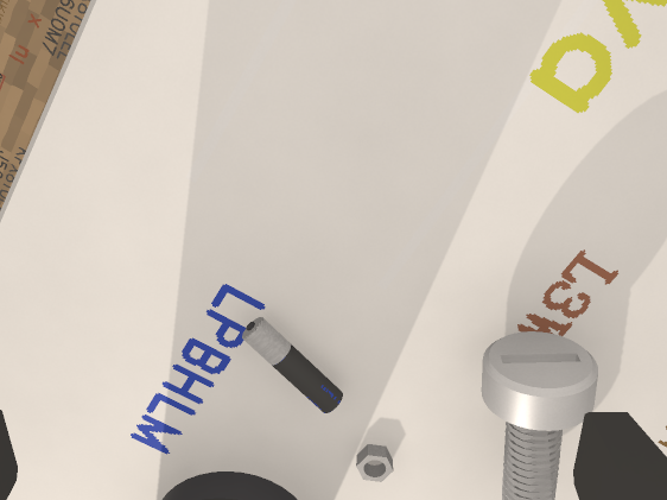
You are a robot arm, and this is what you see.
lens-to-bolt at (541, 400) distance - 23cm
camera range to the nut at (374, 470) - 29cm
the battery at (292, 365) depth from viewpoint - 26cm
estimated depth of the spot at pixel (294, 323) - 26cm
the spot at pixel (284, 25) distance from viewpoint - 22cm
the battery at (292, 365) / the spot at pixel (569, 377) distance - 10cm
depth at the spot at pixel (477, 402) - 27cm
